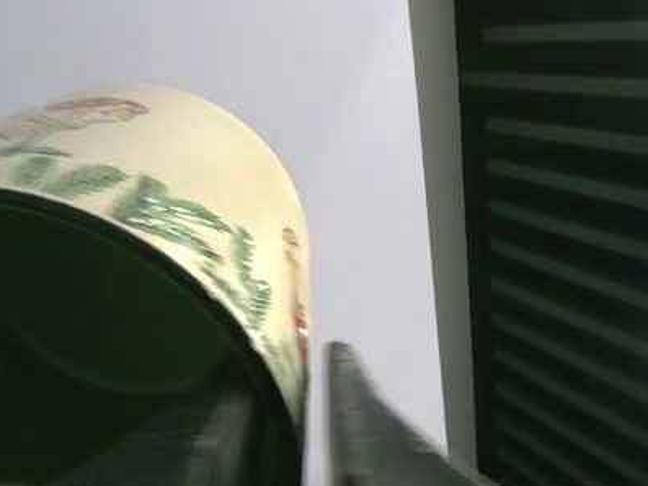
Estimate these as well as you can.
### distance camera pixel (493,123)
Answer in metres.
approximately 2.389 metres

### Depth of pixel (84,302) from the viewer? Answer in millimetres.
approximately 192 millimetres

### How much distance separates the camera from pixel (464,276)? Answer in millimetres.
approximately 2697 millimetres

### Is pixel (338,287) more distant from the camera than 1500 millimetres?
no

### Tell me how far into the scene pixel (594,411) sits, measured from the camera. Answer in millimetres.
approximately 2351 millimetres

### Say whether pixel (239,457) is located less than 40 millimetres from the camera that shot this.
no

